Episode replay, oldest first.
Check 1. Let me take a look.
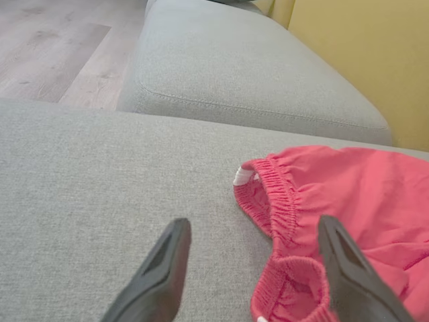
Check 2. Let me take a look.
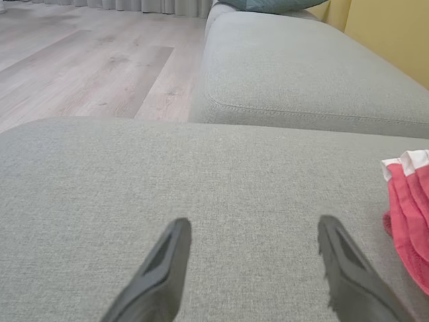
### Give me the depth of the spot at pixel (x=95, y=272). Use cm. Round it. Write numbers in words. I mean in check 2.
twenty-two centimetres

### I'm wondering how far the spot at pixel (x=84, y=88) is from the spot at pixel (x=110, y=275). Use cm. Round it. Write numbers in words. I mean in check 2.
one hundred fifty-one centimetres

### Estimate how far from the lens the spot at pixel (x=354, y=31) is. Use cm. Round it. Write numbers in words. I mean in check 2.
one hundred forty centimetres

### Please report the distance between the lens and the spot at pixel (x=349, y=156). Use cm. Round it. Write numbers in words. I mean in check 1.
thirty-one centimetres

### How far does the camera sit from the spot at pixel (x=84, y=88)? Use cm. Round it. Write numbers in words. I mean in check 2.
one hundred fifty-nine centimetres

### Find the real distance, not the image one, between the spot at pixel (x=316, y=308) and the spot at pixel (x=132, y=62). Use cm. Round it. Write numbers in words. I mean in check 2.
one hundred ninety-seven centimetres

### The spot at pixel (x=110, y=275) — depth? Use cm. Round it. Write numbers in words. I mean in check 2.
twenty-one centimetres

